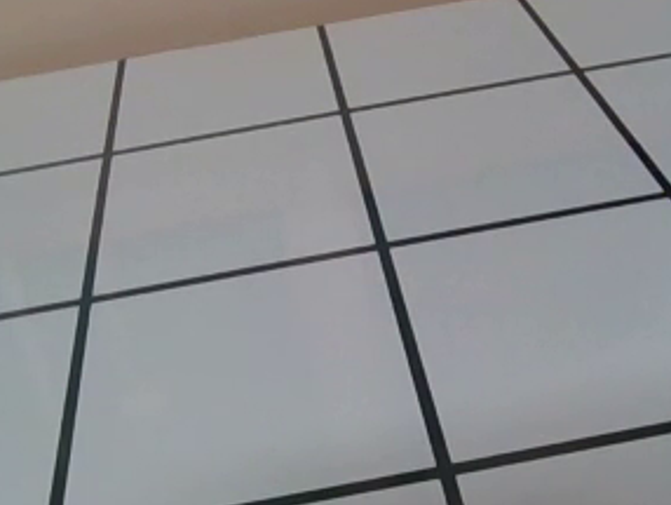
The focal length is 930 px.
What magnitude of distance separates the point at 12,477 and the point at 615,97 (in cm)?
26.4

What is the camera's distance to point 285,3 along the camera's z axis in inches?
19.01

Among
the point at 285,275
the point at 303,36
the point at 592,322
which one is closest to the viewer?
the point at 592,322

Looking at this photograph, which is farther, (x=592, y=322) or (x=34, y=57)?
(x=34, y=57)

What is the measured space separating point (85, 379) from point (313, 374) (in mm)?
69

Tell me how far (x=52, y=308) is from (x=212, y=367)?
0.225 ft

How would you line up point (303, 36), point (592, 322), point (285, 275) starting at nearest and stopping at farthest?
point (592, 322) → point (285, 275) → point (303, 36)

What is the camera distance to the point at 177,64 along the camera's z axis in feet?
1.492

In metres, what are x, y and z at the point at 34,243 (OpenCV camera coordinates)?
(-0.110, -0.003, 0.341)

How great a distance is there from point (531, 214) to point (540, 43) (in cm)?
13.7

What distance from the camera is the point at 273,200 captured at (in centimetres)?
34.3

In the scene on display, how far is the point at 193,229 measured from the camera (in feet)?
1.097

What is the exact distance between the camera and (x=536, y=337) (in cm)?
26.4

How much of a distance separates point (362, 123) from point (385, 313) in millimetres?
123

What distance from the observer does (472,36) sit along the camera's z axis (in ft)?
1.437

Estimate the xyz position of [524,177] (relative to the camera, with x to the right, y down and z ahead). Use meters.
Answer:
(0.068, -0.027, 0.332)

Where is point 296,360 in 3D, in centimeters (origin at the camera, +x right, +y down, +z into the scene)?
(-1.1, 3.2, 27.0)

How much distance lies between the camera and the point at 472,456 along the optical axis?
231 millimetres

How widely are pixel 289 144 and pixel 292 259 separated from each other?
0.078 m

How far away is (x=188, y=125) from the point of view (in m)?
0.402

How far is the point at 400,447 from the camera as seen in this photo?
0.777 ft

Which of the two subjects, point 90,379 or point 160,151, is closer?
point 90,379
